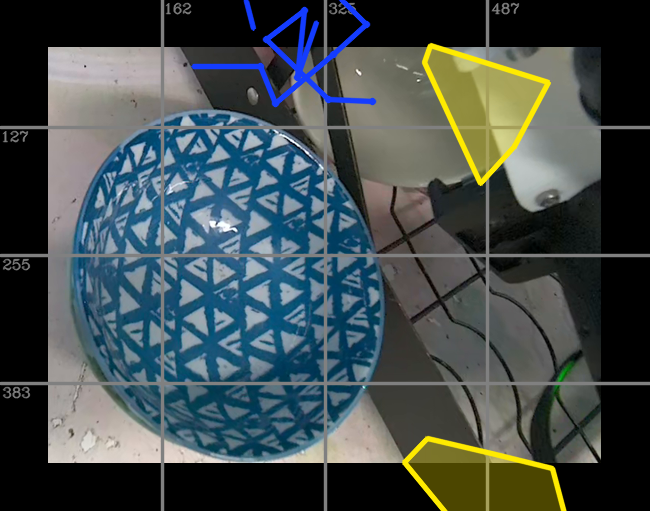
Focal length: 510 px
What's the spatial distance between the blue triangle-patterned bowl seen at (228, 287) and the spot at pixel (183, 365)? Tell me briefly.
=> Just about 1.6 in.
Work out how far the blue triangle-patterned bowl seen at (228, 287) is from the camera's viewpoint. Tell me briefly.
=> Estimated at 8.9 in.
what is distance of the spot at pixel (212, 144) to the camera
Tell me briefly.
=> The spot at pixel (212, 144) sits about 7.9 in away.
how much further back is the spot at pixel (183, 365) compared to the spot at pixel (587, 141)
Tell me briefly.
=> 2.4 in.
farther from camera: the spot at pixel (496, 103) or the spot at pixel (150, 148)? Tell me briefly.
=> The spot at pixel (150, 148) is farther.
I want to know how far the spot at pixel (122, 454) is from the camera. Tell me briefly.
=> 8.7 in, roughly.
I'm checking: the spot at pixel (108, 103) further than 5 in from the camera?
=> yes
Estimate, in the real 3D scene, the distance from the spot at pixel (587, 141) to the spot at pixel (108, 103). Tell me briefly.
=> Straight line: 9.1 in.
